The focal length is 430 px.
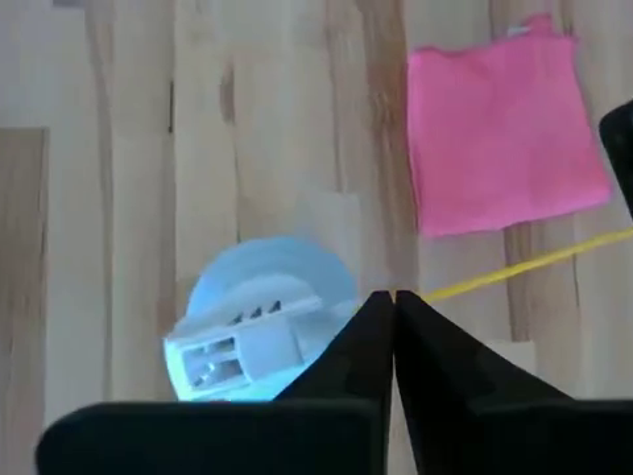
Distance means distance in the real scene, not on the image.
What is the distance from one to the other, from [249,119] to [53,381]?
23.3 cm

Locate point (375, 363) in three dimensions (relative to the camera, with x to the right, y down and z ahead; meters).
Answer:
(0.009, 0.020, 0.067)

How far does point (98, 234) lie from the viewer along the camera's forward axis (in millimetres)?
324

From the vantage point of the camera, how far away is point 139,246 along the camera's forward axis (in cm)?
32.4

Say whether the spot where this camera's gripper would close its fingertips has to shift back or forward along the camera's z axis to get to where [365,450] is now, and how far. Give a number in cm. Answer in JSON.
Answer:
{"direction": "back", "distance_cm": 7.2}

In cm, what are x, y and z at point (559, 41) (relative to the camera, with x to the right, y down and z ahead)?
(18.3, -14.8, 30.9)

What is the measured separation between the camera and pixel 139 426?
1.43 inches

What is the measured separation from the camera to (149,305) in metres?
0.320

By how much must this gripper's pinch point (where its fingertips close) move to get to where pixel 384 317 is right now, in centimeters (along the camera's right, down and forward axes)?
(-0.6, -0.3, -2.3)

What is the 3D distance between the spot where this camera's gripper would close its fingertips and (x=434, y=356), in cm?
3.8

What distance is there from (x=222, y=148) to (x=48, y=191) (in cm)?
12.8

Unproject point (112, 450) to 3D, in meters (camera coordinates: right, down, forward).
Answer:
(-0.017, 0.018, 0.037)

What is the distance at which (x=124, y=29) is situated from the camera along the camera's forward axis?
0.339 metres

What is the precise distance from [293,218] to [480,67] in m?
0.177

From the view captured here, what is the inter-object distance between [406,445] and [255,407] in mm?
322

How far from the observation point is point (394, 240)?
325mm

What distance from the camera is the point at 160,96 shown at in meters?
0.334

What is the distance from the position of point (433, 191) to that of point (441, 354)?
254 millimetres

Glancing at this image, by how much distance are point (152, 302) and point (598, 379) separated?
0.342 m

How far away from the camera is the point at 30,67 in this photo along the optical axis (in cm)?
33.6

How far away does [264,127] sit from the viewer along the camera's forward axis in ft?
1.091

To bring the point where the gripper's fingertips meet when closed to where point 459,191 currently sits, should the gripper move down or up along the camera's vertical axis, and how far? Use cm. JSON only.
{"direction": "up", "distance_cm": 5.2}
